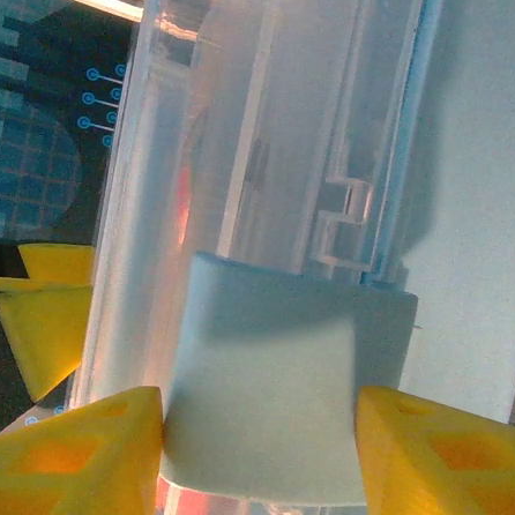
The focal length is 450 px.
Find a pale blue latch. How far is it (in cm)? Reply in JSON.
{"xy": [281, 388], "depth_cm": 8.7}
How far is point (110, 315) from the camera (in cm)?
10.5
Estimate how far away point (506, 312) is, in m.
0.13
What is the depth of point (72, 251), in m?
0.23
